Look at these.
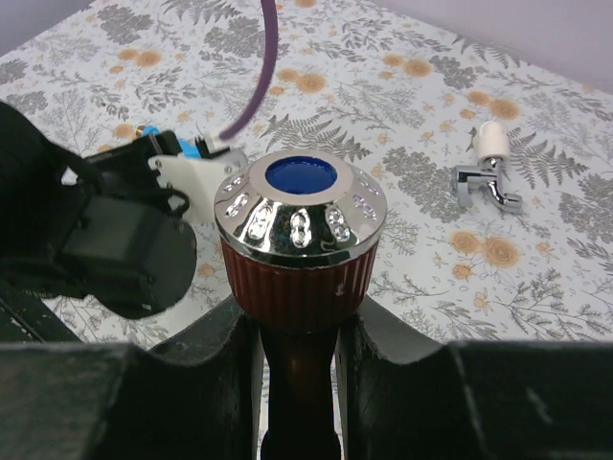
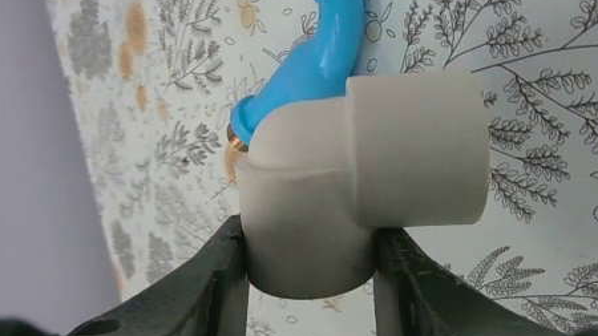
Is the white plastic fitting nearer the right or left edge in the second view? right
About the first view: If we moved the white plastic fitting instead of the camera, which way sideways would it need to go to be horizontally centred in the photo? left
